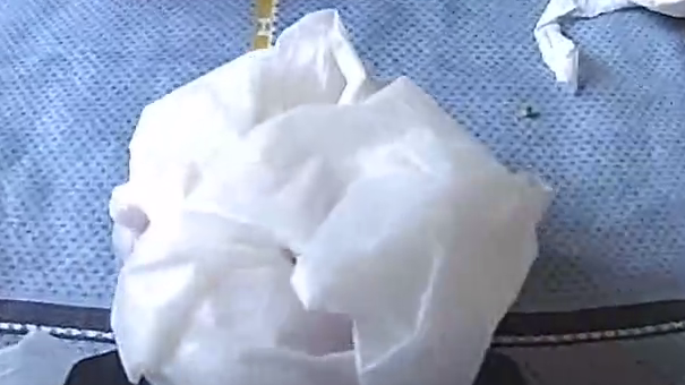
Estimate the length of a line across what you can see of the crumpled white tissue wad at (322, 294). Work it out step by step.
Real span ~ 5.7 cm
Opposite edges: (111, 305), (524, 284)
Span in the image = sqrt((524 - 111)**2 + (305 - 284)**2) = 414 px
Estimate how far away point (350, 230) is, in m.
0.089
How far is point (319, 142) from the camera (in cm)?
9.9
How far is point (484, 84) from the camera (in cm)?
17.3
